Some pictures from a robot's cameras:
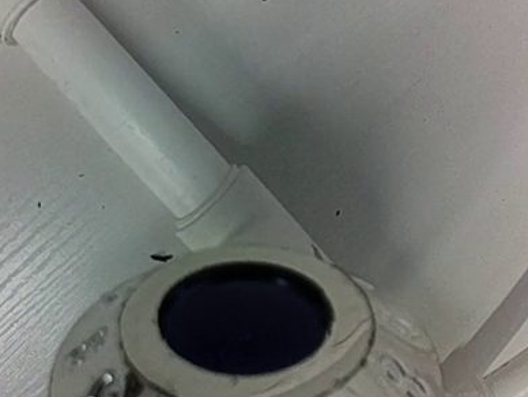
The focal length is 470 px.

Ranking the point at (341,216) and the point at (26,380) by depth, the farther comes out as the point at (341,216).
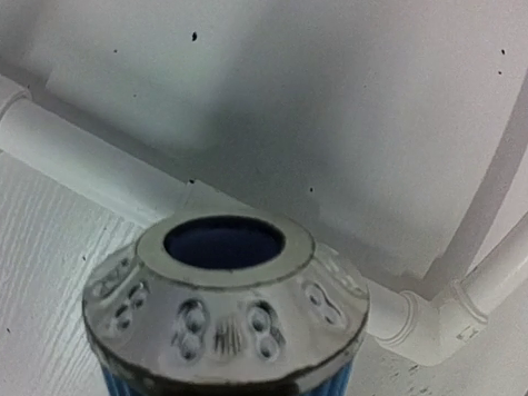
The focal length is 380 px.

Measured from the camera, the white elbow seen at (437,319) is 182mm away.
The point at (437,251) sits 212mm from the camera.
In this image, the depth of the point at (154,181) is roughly 150mm.
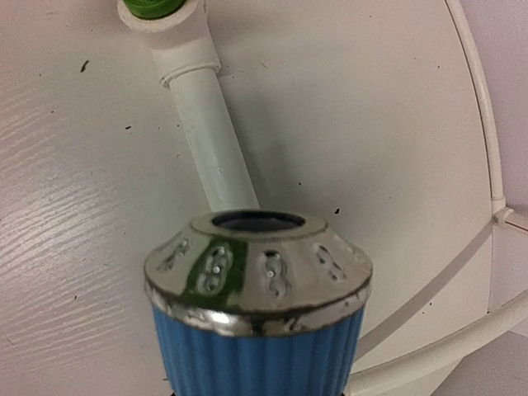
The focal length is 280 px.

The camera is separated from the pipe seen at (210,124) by 139mm.
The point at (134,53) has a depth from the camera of 140mm.
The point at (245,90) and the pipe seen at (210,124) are 46mm apart.
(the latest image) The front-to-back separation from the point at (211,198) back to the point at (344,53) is 51mm.
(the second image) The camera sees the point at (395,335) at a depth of 179mm.
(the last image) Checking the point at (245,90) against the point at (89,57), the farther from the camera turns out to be the point at (245,90).
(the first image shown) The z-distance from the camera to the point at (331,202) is 192mm.
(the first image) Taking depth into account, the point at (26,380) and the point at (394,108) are 190mm apart.
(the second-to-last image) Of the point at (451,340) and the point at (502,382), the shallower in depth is the point at (451,340).
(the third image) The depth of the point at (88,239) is 138mm.
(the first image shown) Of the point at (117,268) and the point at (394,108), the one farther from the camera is the point at (394,108).
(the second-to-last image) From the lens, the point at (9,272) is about 165mm away.
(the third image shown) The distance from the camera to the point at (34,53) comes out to 114mm.
